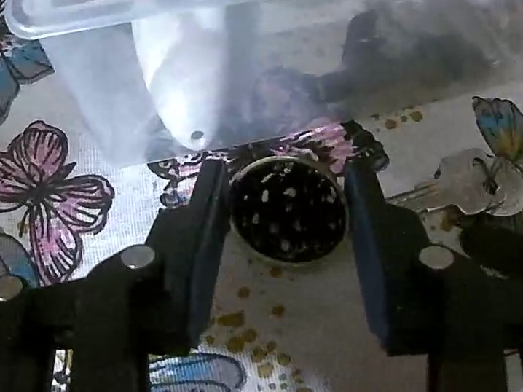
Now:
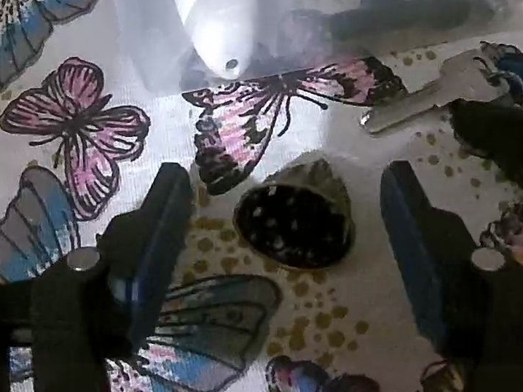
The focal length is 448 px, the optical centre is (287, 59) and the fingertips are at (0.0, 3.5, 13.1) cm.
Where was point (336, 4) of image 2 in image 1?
[318, 60]
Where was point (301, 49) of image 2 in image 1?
[276, 114]
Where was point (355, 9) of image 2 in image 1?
[334, 71]
